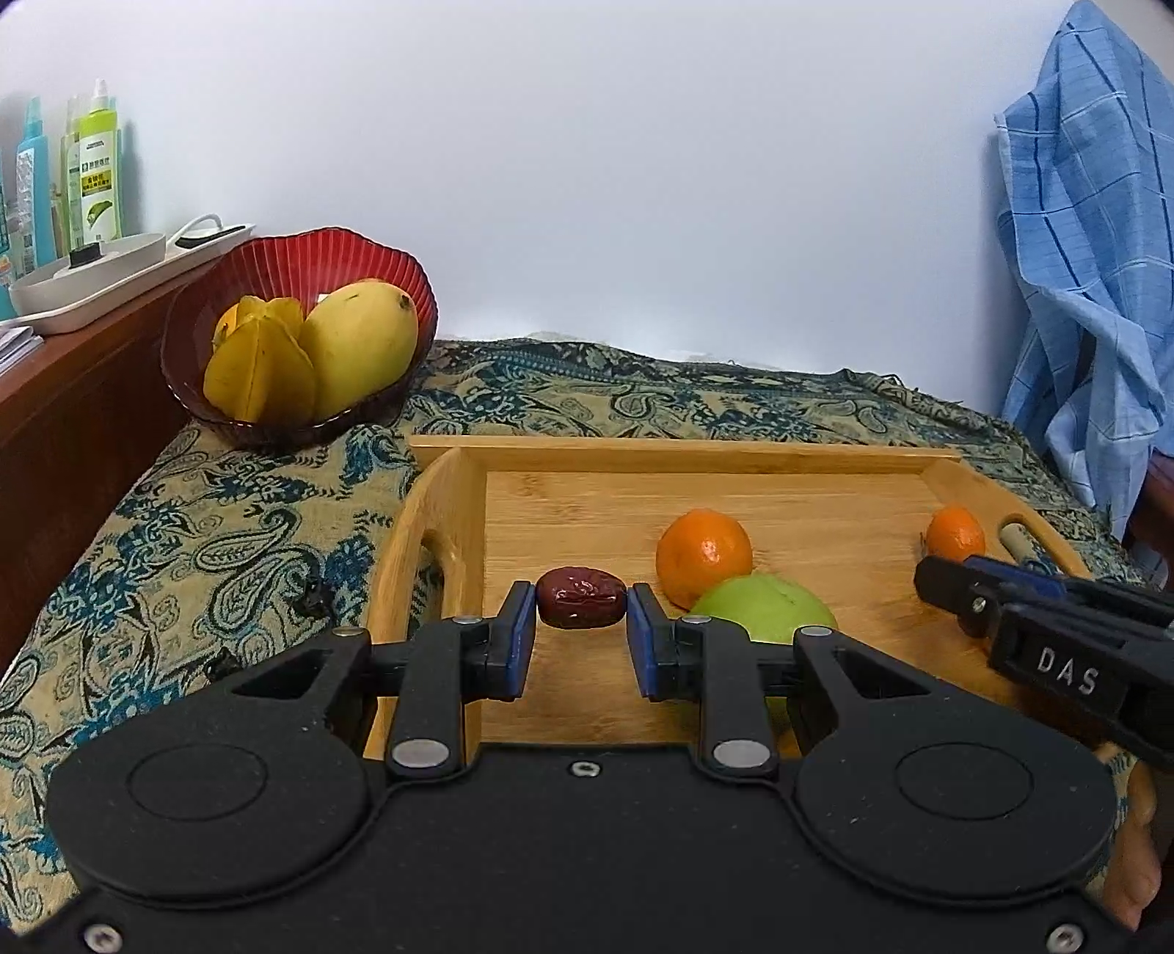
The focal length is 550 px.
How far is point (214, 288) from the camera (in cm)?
36.5
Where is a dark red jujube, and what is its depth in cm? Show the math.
Pixel: (581, 607)
Opposite edges: (581, 566), (581, 629)
Size in pixels = 629 - 566 = 63 px
Physical size ≈ 1.9 cm
Distance from the camera = focal length · physical size / size in pixels = 550 · 1.9 / 63 = 16.6 cm
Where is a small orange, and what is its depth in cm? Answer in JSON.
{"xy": [954, 535], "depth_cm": 23.9}
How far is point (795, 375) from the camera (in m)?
0.562
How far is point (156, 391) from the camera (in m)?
0.349
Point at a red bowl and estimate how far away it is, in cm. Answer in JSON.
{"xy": [323, 252], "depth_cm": 42.4}
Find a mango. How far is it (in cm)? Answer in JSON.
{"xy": [360, 346], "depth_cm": 32.7}
